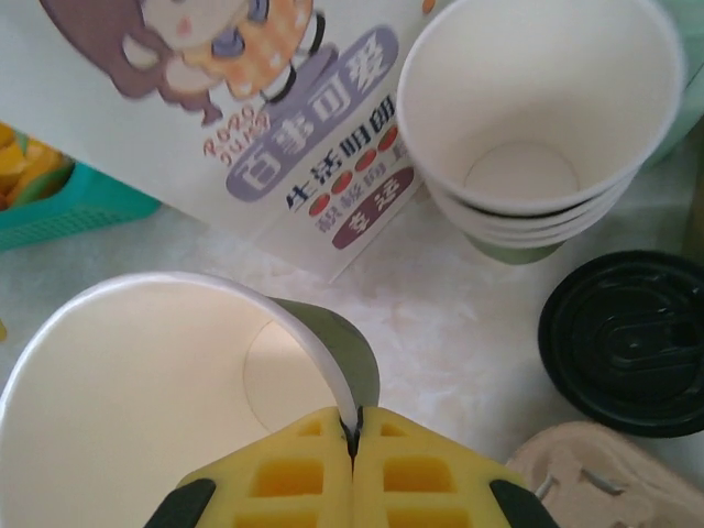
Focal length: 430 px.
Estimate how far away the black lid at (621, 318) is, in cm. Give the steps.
Physical span ≈ 8.8 cm
Edge pixels: (621, 253), (621, 430)
Apparent span = 430 - 253 = 177 px
Depth = focal length × physical span / apparent span = 430 × 8.8 / 177 = 21.4 cm
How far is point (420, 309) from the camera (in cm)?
29.6
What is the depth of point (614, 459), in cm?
20.7
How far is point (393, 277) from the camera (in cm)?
30.6
